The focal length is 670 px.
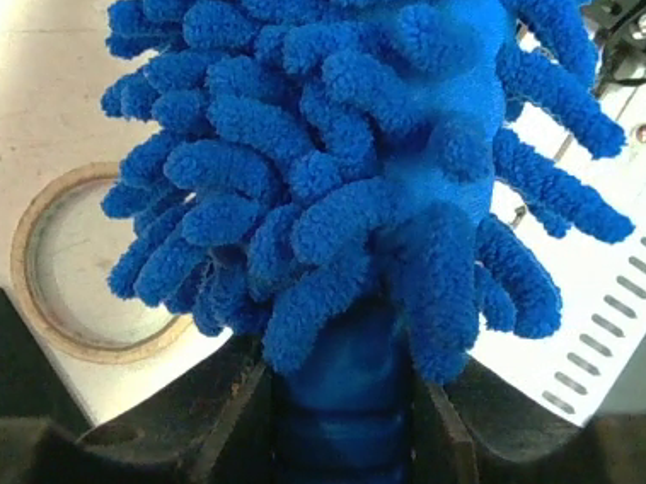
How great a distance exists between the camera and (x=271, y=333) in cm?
10.3

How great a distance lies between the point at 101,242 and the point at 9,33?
108mm

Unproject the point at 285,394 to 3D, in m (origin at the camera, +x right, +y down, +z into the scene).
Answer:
(-0.006, 0.024, 0.106)

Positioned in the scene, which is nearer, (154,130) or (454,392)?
(454,392)

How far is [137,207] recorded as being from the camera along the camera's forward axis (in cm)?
12.5

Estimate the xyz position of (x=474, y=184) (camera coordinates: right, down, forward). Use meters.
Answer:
(0.023, -0.008, 0.099)

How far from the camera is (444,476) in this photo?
76 millimetres

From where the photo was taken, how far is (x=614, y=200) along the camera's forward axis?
316mm

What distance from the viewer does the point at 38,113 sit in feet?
1.044

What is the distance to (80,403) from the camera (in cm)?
32.1

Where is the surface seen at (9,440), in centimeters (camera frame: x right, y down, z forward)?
(-1.6, 1.0, 3.5)

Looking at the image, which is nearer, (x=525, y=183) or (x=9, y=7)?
(x=525, y=183)

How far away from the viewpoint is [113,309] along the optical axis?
1.049ft

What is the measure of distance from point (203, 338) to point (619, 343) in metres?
0.200

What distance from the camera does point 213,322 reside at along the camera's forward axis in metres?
0.117

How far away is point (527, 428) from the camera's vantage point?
77 millimetres

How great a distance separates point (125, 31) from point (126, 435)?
0.075 m

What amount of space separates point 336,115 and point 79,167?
0.795ft

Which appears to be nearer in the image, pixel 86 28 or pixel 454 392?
pixel 454 392

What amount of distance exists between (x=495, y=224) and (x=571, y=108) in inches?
0.85

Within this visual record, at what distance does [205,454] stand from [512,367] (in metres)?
0.274
